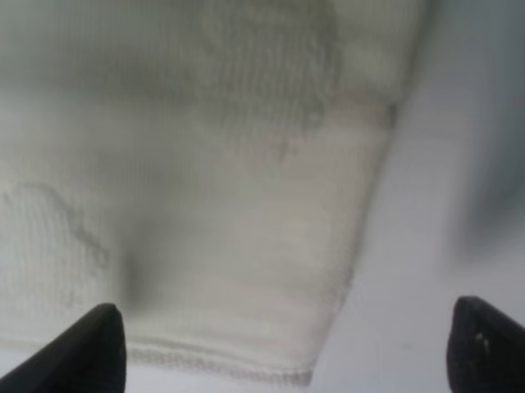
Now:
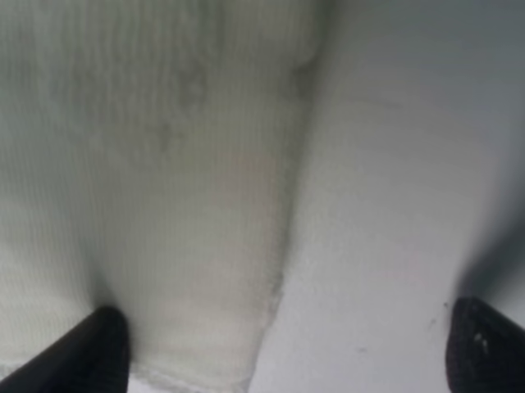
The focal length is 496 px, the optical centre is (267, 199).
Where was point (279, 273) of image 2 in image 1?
[352, 267]
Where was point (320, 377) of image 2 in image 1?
[374, 363]
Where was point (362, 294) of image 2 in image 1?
[417, 289]
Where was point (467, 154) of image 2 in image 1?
[510, 178]
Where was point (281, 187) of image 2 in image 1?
[364, 196]
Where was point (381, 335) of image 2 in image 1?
[429, 327]
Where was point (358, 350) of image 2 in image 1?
[408, 339]
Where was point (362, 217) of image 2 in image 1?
[424, 224]
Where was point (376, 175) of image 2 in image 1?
[438, 191]
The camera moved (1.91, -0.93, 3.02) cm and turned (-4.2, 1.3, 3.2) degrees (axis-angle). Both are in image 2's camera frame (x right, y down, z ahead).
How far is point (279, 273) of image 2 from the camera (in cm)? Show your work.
Match in image 1: (352, 267)
Lens distortion: small
Without the rotation = (352, 267) rotated by (4.2, -1.3, -3.2) degrees = (343, 226)
Shift in x = 343 - 279 = 64 px
Pixels from centre = 343 - 267 = 76 px
Depth = (focal length × move right - pixels from centre × move ahead) / shift = (496 × 1.91 - 76 × 3.02) / 64 = (947.36 - 229.52) / 64 = 717.84 / 64 = 11.2 cm
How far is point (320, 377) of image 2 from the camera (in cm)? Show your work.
Match in image 1: (374, 363)
Lens distortion: small
Without the rotation = (374, 363) rotated by (4.2, -1.3, -3.2) degrees = (368, 317)
Shift in y = 317 - 377 = -60 px
Pixels from centre = 317 - 199 = 118 px
Depth = (focal length × move down - pixels from centre × move ahead) / shift = (496 × (-0.93) - 118 × 3.02) / (-60) = (-461.28 - 356.36) / (-60) = -817.64 / (-60) = 13.6 cm
